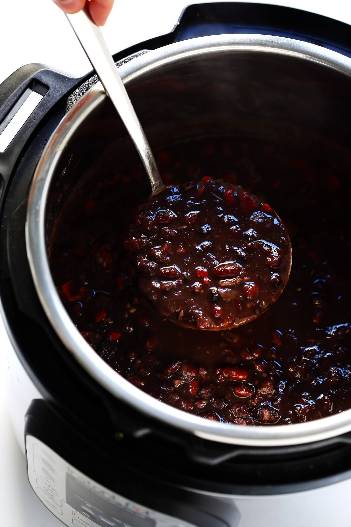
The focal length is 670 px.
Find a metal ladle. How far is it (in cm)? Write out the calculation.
Location: (121, 99)
Endpoints: (74, 15), (242, 323)
Apparent size = sqrt((242 - 74)^2 + (323 - 15)^2) = 351 px
True size: about 20.5 cm
Distance from the camera = focal length * true size / apparent size = 670 * 20.5 / 351 = 39.1 cm
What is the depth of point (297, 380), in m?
0.479
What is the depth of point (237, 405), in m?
0.463
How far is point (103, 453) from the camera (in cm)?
33.4
